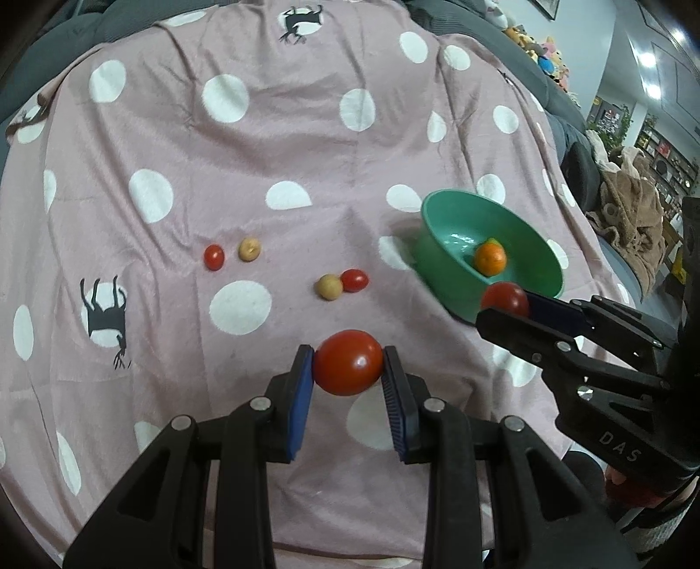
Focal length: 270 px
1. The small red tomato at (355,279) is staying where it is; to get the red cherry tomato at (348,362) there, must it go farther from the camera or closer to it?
Farther.
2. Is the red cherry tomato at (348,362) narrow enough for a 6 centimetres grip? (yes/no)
Yes.
